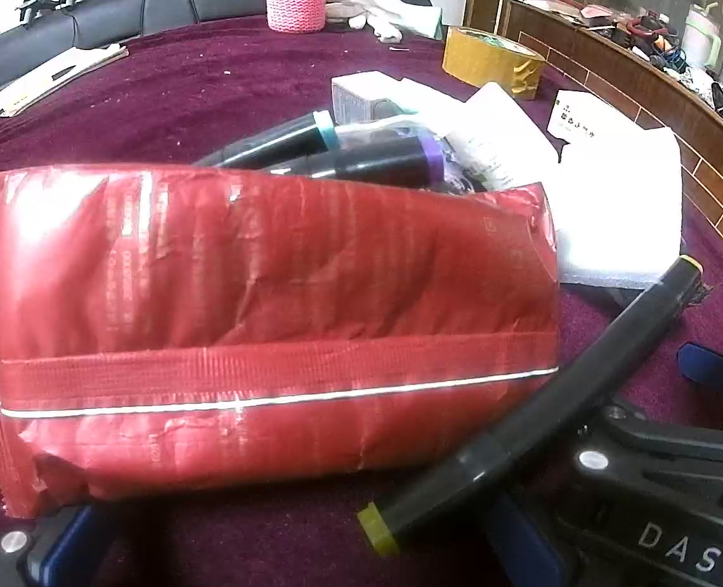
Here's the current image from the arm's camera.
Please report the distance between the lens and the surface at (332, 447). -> Approx. 2.8 inches
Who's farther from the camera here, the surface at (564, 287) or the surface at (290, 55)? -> The surface at (290, 55)
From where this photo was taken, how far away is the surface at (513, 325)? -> Approx. 3.7 inches
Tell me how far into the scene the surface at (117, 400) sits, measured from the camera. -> Approx. 2.3 inches
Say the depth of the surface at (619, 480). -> Approx. 2.4 inches
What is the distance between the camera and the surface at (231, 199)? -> Approx. 2.6 inches
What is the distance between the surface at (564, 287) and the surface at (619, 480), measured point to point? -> Approx. 4.9 inches
